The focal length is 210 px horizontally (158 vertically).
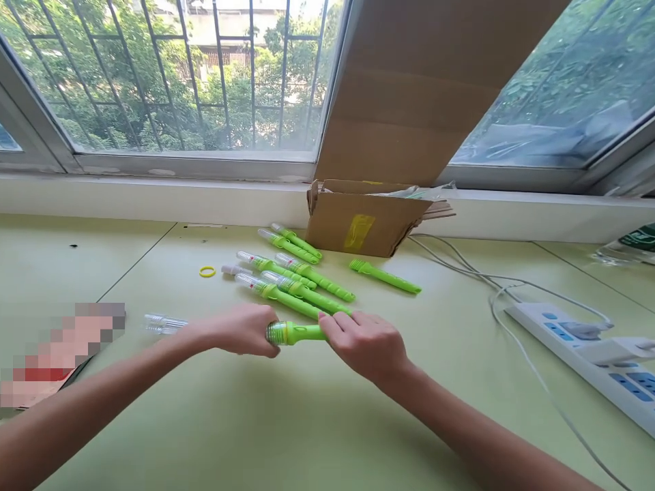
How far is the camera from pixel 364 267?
47.9 centimetres

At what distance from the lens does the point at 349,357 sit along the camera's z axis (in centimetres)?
25.4

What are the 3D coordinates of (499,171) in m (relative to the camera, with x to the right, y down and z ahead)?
(0.438, -0.260, 0.695)

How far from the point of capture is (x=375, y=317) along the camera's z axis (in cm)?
29.1

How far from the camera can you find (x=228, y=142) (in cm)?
458.5

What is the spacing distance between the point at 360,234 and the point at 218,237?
34.8cm

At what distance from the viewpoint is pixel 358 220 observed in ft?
1.577

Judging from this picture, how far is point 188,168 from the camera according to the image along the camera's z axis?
47.0cm

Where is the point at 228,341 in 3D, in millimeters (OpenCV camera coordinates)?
(-99, 129, 202)

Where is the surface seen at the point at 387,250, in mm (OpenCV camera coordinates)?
(130, 15, 540)

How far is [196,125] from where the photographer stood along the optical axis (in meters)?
3.973

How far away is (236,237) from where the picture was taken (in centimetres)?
50.9

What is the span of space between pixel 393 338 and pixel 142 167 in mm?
707

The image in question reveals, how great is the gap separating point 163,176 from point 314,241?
18.52 inches

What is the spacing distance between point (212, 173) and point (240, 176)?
0.249 ft

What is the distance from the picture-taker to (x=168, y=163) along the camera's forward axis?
45.5 centimetres
